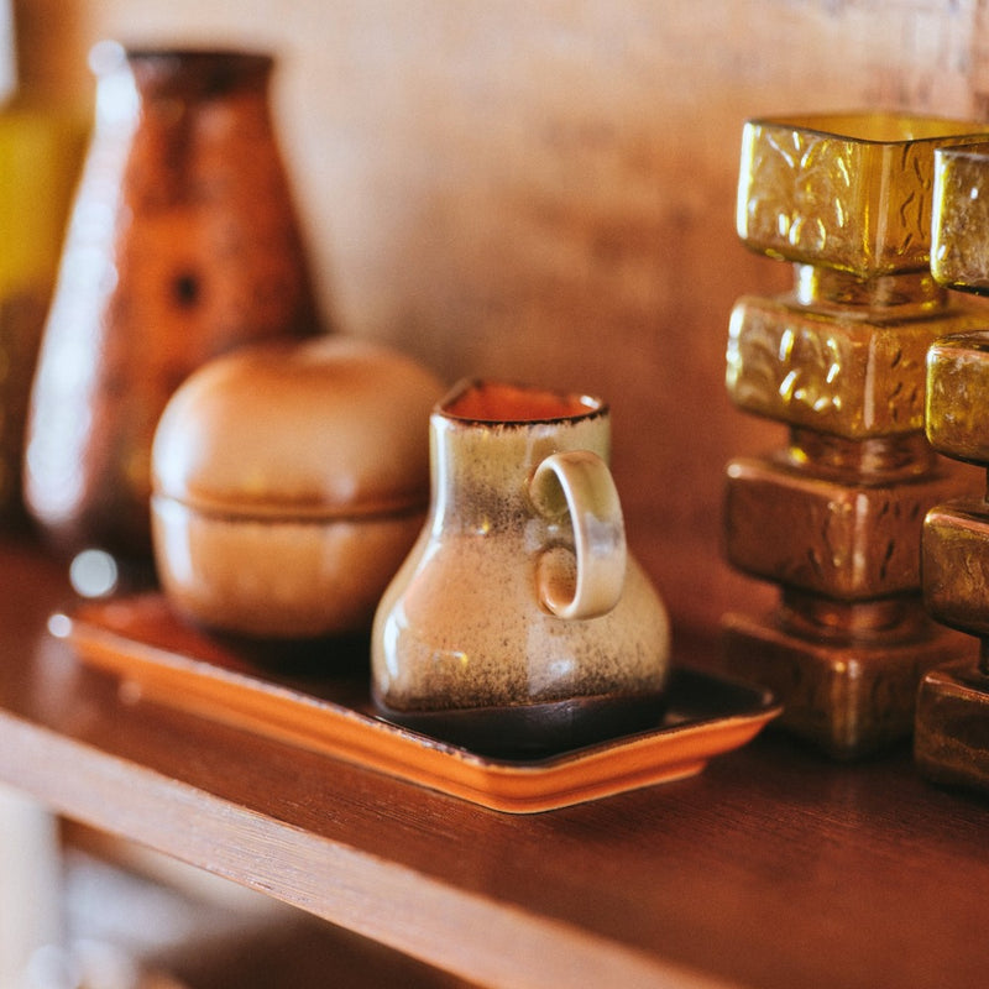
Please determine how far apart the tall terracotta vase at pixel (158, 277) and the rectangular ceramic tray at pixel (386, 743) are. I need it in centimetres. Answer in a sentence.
The Euclidean distance from the tall terracotta vase at pixel (158, 277) to the rectangular ceramic tray at pixel (386, 743) measures 23.1 cm.
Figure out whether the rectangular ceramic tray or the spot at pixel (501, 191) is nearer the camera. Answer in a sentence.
Between the spot at pixel (501, 191) and the rectangular ceramic tray, the lens is nearest to the rectangular ceramic tray.
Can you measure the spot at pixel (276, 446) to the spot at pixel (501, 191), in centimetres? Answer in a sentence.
The 3D distance between the spot at pixel (276, 446) and the spot at pixel (501, 191) comes to 16.8 cm.
